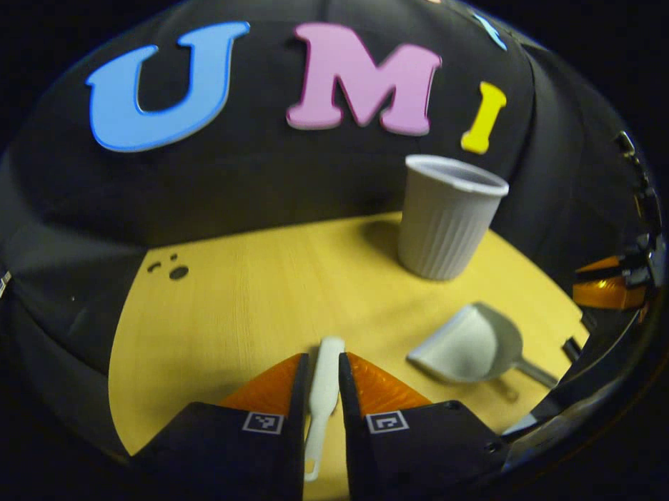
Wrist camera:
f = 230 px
What's the camera's distance to the surface at [175, 392]? Measure in cm. Format: JSON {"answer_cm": 21.6}
Say which is nearer to the lens: the surface at [451, 109] or the surface at [467, 162]. Format: JSON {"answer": "surface at [451, 109]"}
What's the distance from my viewpoint to the surface at [417, 98]? Measure in cm. Format: JSON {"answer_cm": 32.0}
Tell me which of the surface at [218, 362] and the surface at [199, 277] sits nearer to the lens. Format: JSON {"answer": "surface at [218, 362]"}
depth of the surface at [463, 174]
Measure in cm. Format: JSON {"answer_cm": 42.2}
The surface at [199, 277] to the surface at [463, 174], how far? Measure in cm. Format: JSON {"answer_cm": 62.7}
